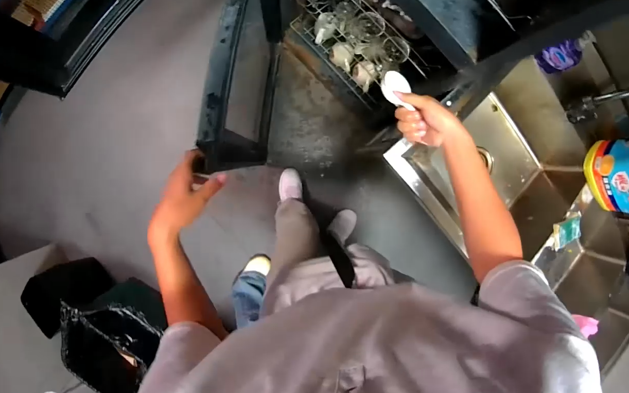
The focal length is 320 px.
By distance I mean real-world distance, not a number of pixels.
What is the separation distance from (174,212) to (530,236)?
33.47 inches

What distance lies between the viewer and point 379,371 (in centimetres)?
24.5

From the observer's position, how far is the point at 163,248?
0.391m

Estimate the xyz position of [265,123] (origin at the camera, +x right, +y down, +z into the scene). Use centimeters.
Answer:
(-19.8, -28.7, 123.3)

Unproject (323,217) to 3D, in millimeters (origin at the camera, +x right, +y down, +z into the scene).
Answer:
(39, 91, 1398)

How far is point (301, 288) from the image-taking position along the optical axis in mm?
558

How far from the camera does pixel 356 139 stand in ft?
4.346

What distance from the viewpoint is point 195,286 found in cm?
41.0

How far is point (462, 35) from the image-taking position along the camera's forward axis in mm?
413

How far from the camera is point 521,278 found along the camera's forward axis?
0.315 m

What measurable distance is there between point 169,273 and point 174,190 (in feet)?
0.375

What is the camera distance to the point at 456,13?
0.410m

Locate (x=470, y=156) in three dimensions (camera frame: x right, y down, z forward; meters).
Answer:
(0.233, -0.056, 0.434)

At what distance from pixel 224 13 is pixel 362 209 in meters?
1.088

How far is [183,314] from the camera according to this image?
39.4 cm

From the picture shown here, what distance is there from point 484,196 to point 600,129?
57.4 centimetres
